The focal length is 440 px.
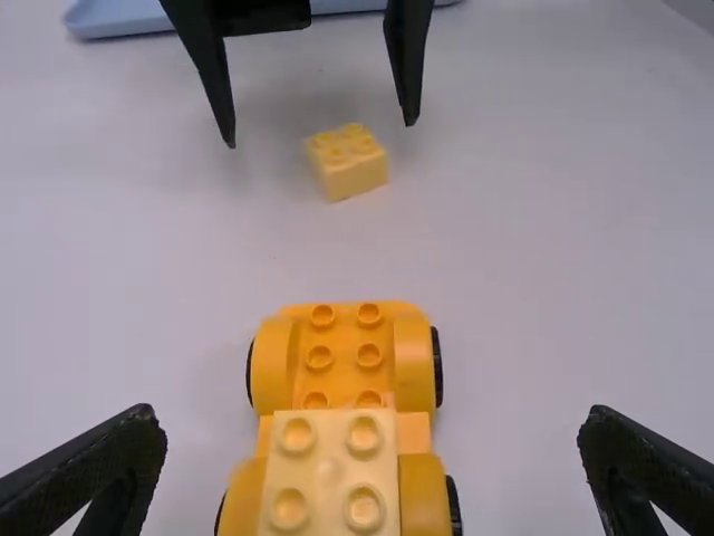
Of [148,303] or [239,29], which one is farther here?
[239,29]

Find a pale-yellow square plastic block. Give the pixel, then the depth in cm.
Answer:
(330, 475), 10.1 cm

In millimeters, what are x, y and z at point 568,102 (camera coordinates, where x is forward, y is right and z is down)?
(270, 126, -106)

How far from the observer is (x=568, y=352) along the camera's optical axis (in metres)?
0.160

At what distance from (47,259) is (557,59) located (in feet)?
1.118

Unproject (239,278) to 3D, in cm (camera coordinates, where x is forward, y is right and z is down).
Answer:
(19.4, -5.7, 0.3)

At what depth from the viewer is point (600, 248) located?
7.52 inches

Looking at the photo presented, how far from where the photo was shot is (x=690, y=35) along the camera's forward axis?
1.045 feet

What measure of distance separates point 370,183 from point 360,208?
0.049ft

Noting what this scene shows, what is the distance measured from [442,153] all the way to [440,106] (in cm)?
5.1

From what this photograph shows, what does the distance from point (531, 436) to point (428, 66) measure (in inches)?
10.47

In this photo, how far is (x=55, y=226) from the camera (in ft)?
0.747

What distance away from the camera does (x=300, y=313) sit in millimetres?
155

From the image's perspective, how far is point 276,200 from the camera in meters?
0.228

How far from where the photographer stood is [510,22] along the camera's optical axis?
35.5cm

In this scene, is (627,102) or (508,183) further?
(627,102)

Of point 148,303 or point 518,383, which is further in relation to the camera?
point 148,303

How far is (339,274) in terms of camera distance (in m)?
0.192
